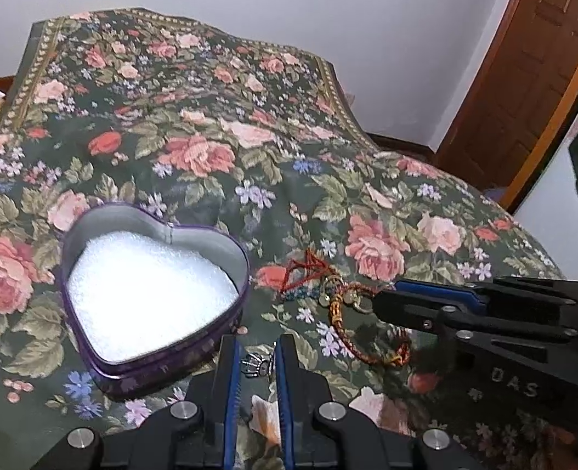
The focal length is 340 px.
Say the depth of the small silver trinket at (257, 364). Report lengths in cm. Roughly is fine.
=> 17 cm
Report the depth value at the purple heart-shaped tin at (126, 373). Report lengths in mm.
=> 117 mm
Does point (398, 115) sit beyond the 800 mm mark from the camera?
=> yes
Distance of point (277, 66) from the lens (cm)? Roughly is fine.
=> 74 cm
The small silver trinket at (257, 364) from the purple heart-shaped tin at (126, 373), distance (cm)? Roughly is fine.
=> 7 cm
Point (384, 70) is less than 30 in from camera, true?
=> no
